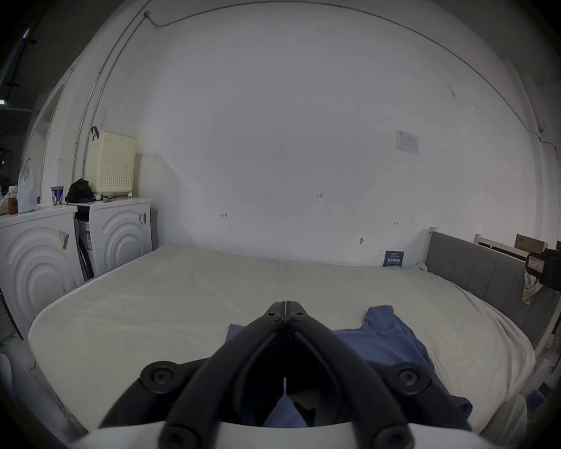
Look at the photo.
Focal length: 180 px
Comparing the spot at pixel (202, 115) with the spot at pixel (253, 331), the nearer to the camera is the spot at pixel (253, 331).
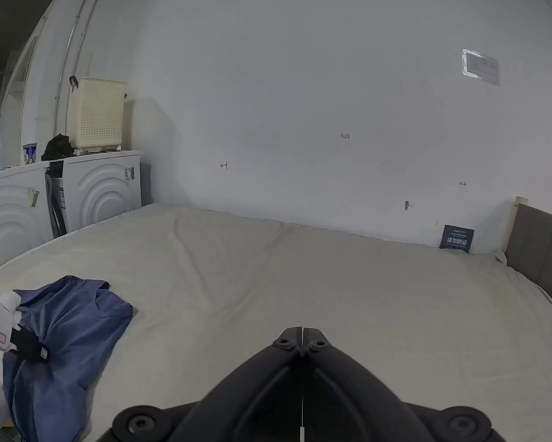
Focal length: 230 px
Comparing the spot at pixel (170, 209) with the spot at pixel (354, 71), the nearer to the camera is the spot at pixel (354, 71).
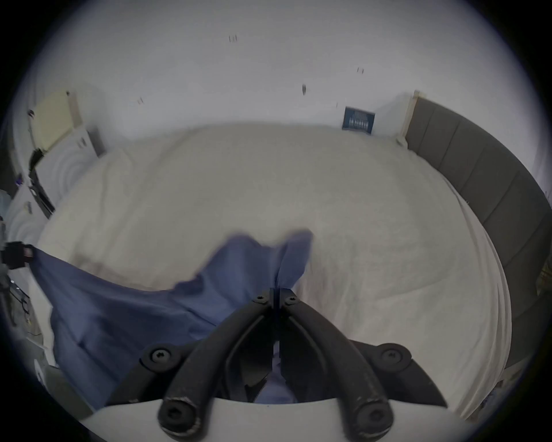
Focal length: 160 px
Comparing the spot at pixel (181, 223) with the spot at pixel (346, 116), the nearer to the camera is the spot at pixel (181, 223).
